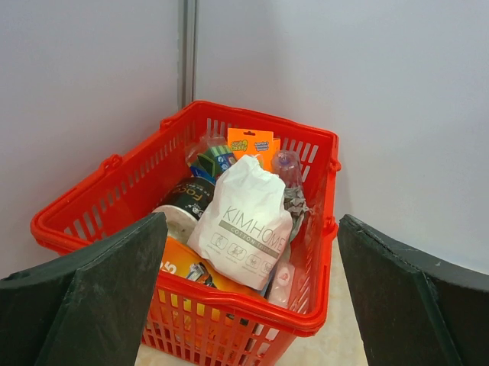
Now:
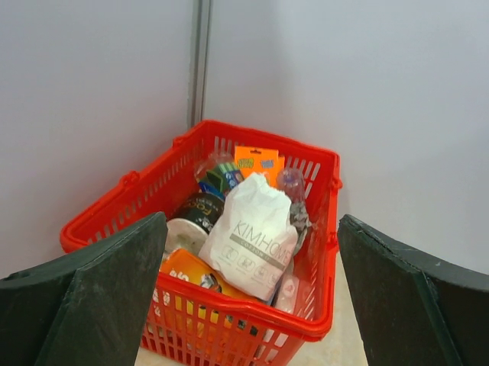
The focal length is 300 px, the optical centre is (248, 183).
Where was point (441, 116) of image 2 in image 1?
[447, 91]
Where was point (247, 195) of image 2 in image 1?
[238, 179]
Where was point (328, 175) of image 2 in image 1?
[326, 157]
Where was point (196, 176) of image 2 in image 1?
[187, 160]
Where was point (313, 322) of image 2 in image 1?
[306, 315]
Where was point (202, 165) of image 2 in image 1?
[193, 149]
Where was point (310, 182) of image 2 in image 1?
[308, 165]
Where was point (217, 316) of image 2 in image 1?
[203, 309]
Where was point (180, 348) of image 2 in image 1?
[169, 340]
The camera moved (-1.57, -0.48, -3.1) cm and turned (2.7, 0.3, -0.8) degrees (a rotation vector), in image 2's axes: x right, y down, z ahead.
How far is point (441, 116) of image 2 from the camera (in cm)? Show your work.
In image 1: (447, 91)
Lens distortion: small
Corrected for the turn = (447, 91) rotated by (-2.7, -0.3, 0.8) degrees = (443, 109)
Disparity in y = 109 − 116 = -7 px, too small to triangulate
Depth by eye ≈ 57.5 cm
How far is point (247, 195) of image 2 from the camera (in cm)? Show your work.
In image 1: (238, 179)
Lens distortion: small
Corrected for the turn = (238, 179) rotated by (-2.7, -0.3, 0.8) degrees = (236, 193)
Disparity in x = 236 − 247 = -11 px
Pixels from centre = 236 − 248 = -12 px
Depth = (focal length × move right − pixels from centre × move ahead) ÷ disparity = (300 × (-1.57) − (-12) × (-3.1)) ÷ (-11) = (-471 − 37.2) ÷ (-11) = -508.2 ÷ (-11) = 46.2 cm
